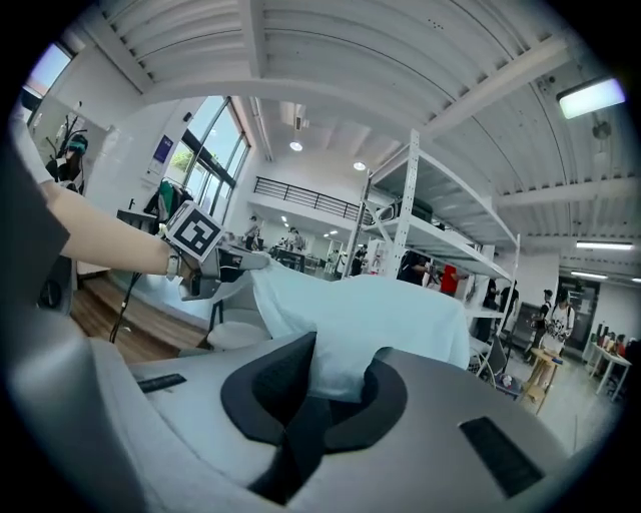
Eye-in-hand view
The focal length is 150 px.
estimated depth of the surface at [196, 149] (meters): 2.66
more distant: the surface at [294, 194] or the surface at [184, 255]: surface at [294, 194]
distance from camera to the surface at [295, 161] (meters): 6.43
the surface at [345, 132] vs the surface at [331, 244] closest: surface at [345, 132]
depth of the surface at [323, 180] (meters): 6.68
